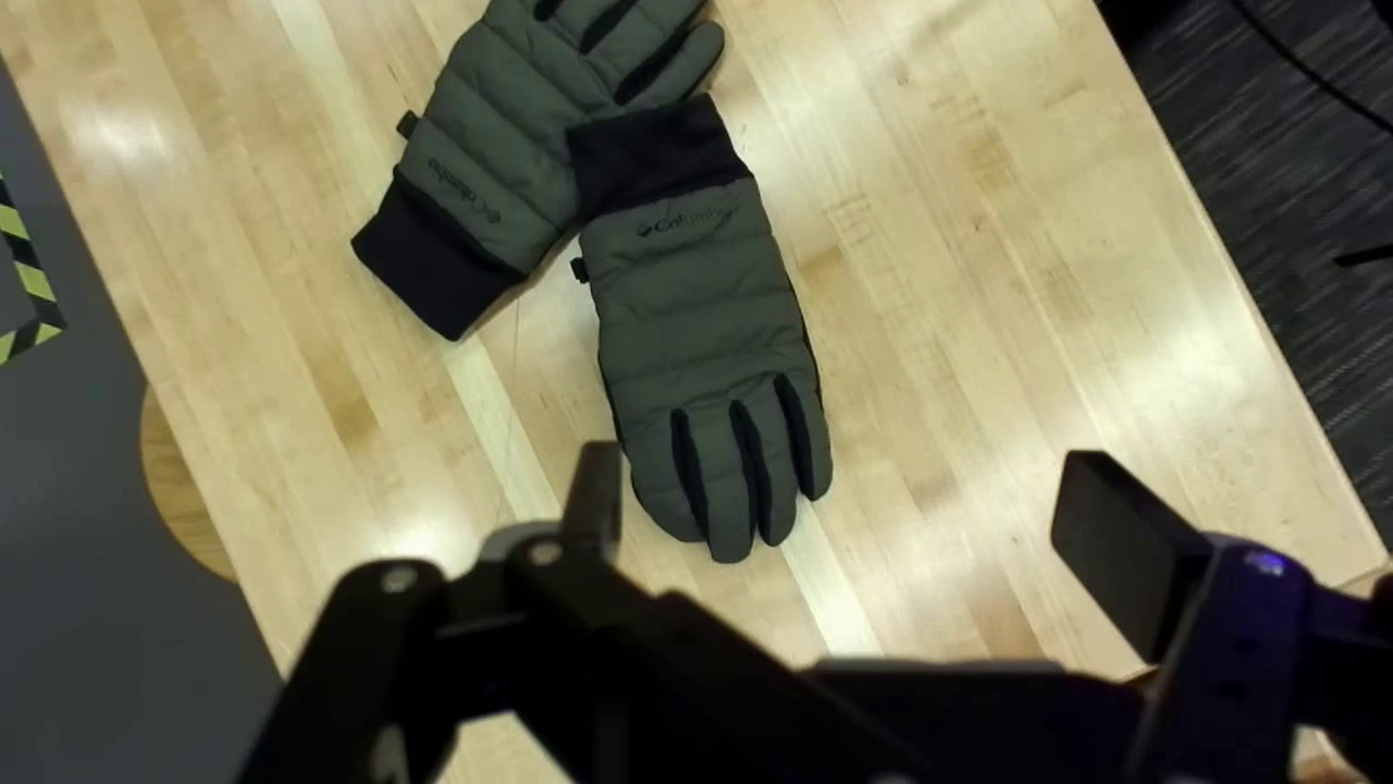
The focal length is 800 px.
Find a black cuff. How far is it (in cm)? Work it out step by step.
Position in the image: (650, 156)
Edge pixels: (575, 175), (728, 135)
Size in the image = sqrt((728 - 575)**2 + (175 - 135)**2) = 158 px
Real size ~ 8.7 cm
Depth = focal length * real size / size in the image = 800 * 8.7 / 158 = 44.1 cm
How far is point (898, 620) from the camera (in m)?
0.452
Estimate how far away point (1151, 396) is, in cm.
43.4
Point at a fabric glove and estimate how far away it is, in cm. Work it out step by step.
Position in the image: (709, 368)
Edge pixels: (643, 112), (752, 542)
Size in the image = sqrt((752 - 643)**2 + (542 - 112)**2) = 444 px
Real size ~ 23.8 cm
Depth = focal length * real size / size in the image = 800 * 23.8 / 444 = 42.9 cm
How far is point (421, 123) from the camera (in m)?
0.438
